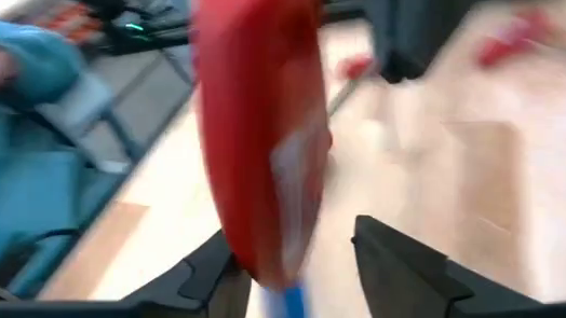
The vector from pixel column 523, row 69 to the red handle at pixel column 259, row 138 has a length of 0.30 m.
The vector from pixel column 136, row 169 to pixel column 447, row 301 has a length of 0.34 m.
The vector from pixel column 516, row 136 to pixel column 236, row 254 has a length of 0.24 m.
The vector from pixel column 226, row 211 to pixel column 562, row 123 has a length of 0.26 m.
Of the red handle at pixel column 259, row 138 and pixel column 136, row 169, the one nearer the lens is the red handle at pixel column 259, row 138.
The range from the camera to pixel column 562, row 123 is 0.23 m.
